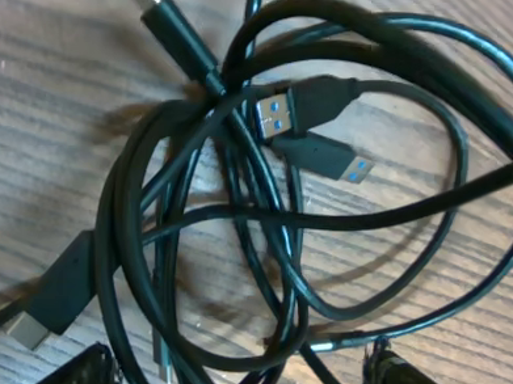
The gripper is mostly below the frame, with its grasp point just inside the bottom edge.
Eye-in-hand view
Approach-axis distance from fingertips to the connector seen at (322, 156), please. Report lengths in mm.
Around 92 mm

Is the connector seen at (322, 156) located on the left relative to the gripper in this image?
Nope

